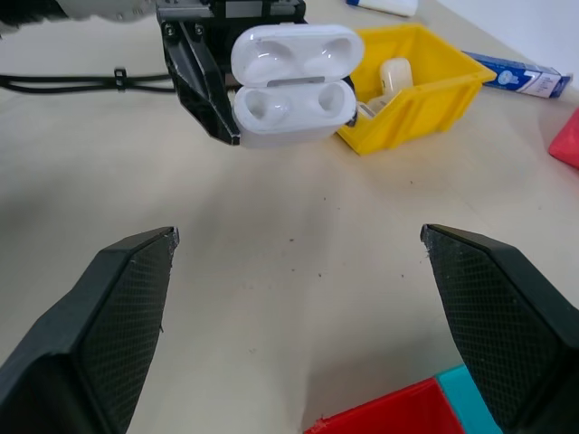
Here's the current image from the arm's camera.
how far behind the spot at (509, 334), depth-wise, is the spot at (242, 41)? Roughly 66 mm.
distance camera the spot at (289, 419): Roughly 188 mm.
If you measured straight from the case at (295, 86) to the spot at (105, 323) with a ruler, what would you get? Roughly 120 mm.
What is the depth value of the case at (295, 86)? Roughly 149 mm.
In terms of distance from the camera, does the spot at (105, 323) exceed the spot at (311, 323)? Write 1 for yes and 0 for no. 0
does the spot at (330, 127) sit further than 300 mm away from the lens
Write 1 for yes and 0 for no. 0
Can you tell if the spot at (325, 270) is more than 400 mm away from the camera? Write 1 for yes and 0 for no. 0
